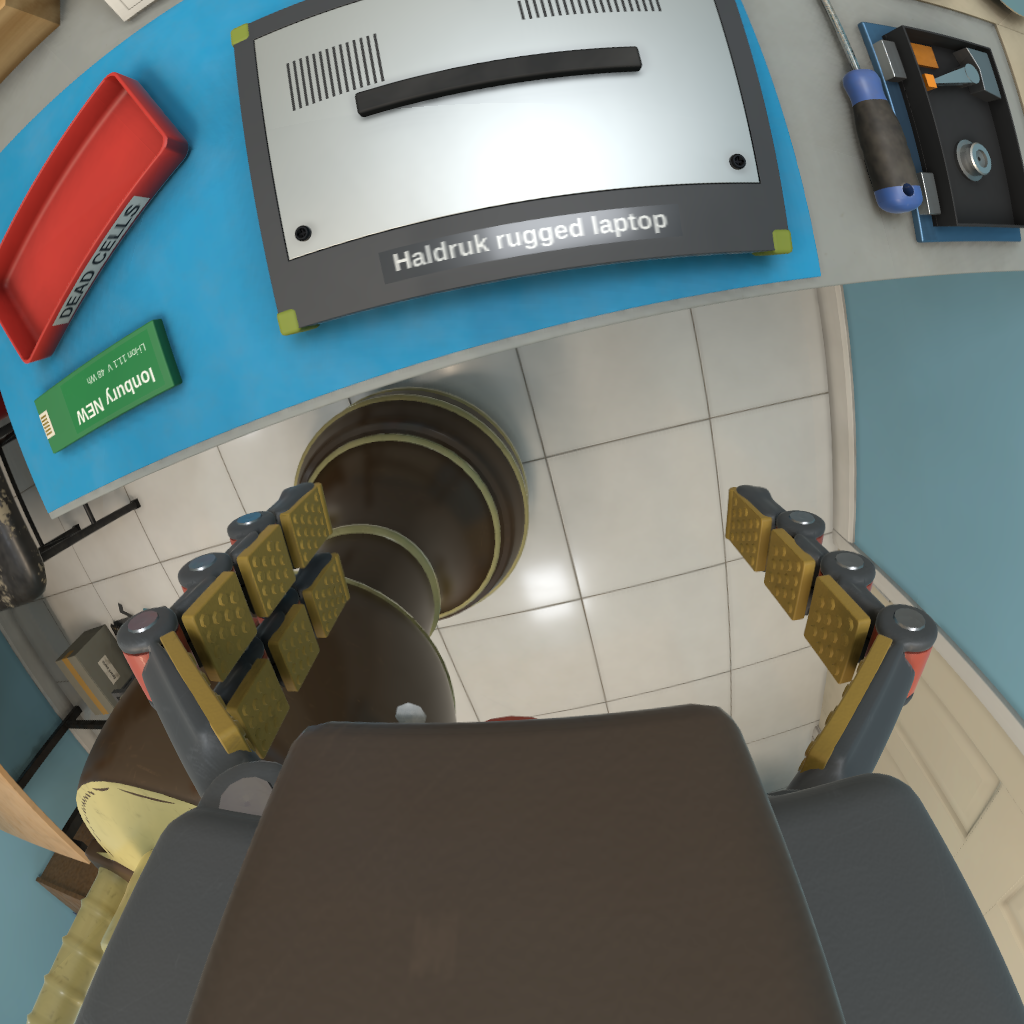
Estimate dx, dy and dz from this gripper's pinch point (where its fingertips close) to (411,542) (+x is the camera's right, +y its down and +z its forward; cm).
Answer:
(-16.5, 4.3, 64.3)

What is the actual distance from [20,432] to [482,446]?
81.3 cm

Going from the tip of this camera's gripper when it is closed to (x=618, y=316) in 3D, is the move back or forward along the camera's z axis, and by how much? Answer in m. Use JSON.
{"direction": "forward", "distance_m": 0.121}

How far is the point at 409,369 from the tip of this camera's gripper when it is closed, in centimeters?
17.8

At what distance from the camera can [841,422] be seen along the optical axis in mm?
1089

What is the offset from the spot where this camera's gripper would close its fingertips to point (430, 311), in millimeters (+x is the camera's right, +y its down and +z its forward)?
(-54, -123, 120)

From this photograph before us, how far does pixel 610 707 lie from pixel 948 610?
102.7 centimetres

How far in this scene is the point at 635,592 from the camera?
1351 millimetres

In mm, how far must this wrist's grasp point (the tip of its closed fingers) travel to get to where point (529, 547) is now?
1136

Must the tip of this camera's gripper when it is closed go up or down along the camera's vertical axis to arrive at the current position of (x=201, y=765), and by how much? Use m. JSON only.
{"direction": "down", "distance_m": 0.032}

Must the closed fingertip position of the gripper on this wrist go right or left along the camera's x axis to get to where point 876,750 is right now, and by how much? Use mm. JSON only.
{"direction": "right", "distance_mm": 56}

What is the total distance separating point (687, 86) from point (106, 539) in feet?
5.99

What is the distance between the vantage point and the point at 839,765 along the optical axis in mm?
62

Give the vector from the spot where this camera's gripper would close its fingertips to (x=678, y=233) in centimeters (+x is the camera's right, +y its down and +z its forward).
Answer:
(8.2, -15.1, 6.9)

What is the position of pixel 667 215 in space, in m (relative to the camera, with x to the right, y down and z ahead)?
(0.081, -0.155, 0.234)

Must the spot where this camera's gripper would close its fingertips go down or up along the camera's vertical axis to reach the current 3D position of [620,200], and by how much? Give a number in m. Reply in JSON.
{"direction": "up", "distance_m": 0.166}

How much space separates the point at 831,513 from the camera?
1.25 meters

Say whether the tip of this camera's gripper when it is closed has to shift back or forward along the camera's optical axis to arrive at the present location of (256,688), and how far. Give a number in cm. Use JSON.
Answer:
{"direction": "back", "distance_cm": 5.7}

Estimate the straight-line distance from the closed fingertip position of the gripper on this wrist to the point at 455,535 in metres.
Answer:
0.81

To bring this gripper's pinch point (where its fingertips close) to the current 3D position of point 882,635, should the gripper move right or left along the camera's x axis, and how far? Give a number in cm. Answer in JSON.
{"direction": "right", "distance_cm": 6.9}
